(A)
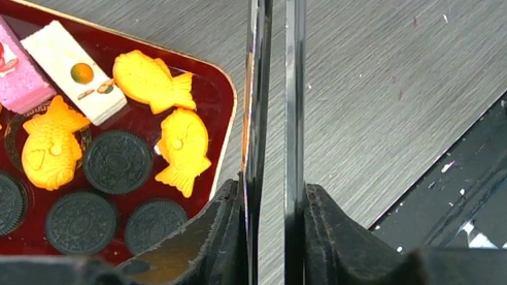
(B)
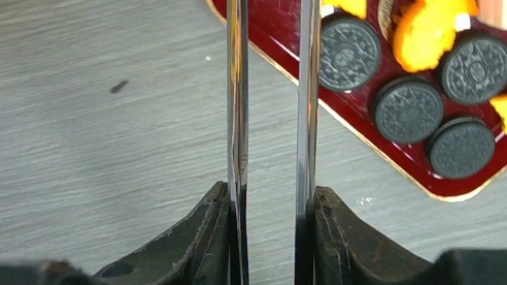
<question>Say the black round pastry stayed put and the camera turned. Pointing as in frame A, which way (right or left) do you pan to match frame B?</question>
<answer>left</answer>
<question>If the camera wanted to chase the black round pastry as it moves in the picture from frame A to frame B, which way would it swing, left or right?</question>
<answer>right</answer>
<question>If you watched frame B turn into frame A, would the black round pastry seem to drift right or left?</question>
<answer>left</answer>
